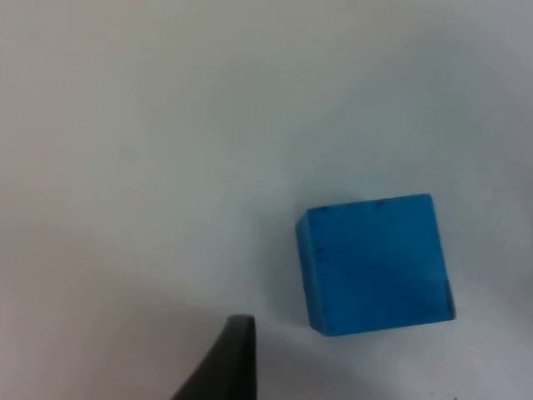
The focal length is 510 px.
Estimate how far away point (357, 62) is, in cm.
25.7
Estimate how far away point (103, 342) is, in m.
0.227
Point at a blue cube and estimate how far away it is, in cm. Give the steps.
Location: (372, 258)
Opposite edges: (366, 201), (383, 328)
Size in pixels = √((383 - 366)² + (328 - 201)²) = 128 px
Physical size ≈ 4.6 cm
Distance from the camera = focal length × physical size / size in pixels = 510 × 4.6 / 128 = 18.3 cm
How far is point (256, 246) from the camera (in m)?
0.237
